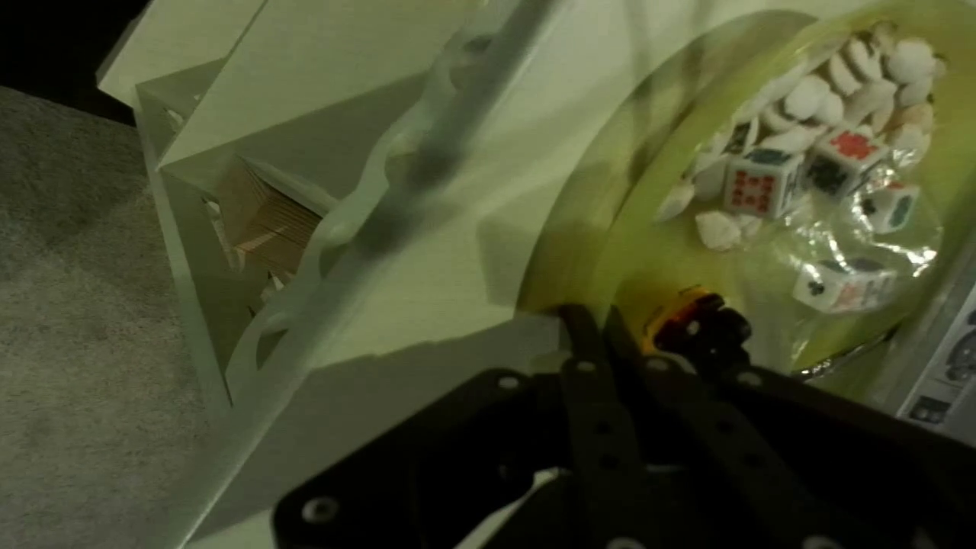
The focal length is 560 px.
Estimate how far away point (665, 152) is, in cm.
15.4
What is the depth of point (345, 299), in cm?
13.5
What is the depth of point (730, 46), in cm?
15.2
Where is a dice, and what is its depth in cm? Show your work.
Location: (764, 189)
Opposite edges: (761, 216), (768, 149)
Apparent size = sqrt((768 - 761)^2 + (216 - 149)^2) = 67 px
Actual size: about 1.9 cm
Depth = focal length * actual size / apparent size = 560 * 1.9 / 67 = 15.9 cm
